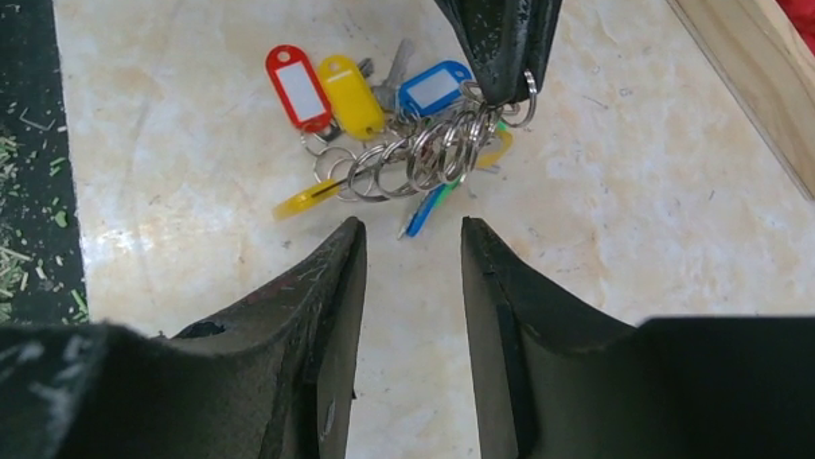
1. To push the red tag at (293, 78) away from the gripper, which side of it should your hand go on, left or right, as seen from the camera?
Right
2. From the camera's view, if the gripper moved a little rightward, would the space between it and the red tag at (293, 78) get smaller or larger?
Larger
